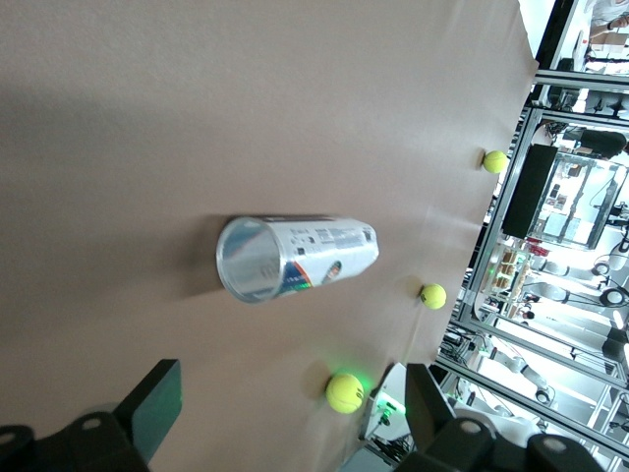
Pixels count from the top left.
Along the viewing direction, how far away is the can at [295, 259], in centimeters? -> 34.7 centimeters
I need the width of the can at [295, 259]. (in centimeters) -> 7.2 centimeters
